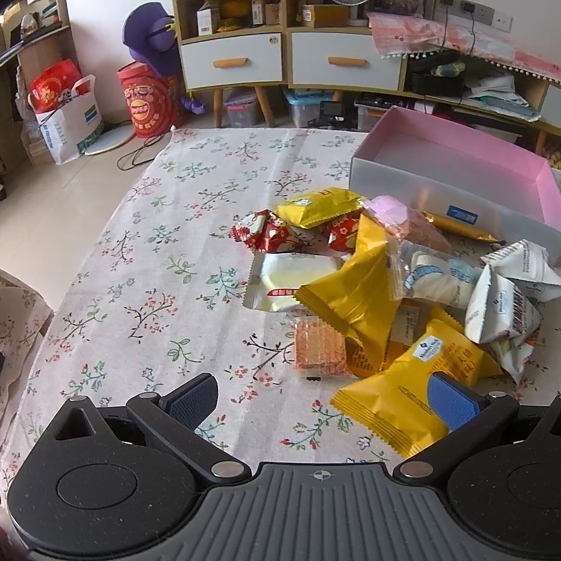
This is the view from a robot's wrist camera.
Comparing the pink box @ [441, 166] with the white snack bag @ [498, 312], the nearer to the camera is the white snack bag.
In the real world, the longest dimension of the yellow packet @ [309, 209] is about 6.6 cm.
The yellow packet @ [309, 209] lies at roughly 26.2 cm from the camera.
